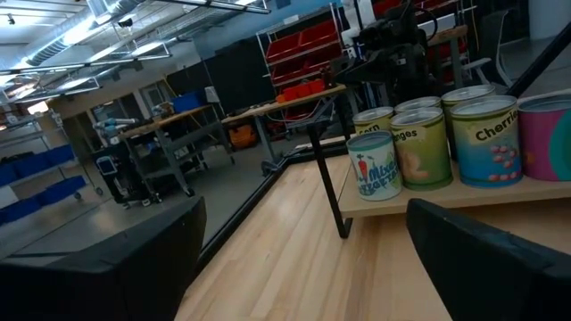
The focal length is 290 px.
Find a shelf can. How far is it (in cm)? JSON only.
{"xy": [369, 146], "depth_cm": 39.3}
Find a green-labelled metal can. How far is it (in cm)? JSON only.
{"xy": [371, 120], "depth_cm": 46.4}
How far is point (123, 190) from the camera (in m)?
4.221
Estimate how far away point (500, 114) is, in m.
0.326
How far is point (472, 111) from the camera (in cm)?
35.2
